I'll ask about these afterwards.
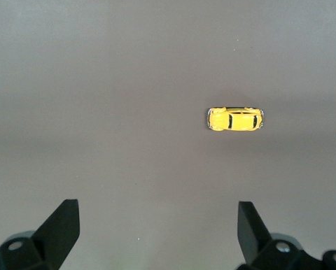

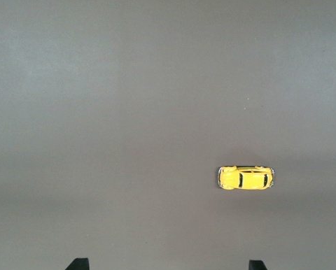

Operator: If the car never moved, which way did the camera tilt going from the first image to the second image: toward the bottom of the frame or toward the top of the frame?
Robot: toward the top of the frame
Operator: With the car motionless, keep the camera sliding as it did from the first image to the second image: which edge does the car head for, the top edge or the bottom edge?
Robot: the bottom edge
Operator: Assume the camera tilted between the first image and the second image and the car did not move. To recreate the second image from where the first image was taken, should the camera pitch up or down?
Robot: up
